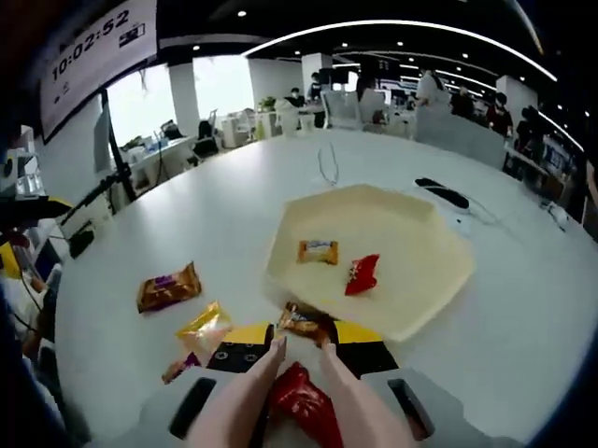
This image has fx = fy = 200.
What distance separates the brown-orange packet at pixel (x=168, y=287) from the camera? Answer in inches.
about 6.4 in

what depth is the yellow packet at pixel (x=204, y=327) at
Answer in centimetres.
about 13.0 cm

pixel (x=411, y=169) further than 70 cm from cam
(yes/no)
no

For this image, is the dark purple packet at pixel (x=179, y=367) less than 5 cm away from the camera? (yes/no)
no

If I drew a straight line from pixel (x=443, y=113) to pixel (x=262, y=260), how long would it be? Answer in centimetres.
about 93.0 cm

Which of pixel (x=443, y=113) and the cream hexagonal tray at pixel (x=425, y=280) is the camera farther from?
pixel (x=443, y=113)

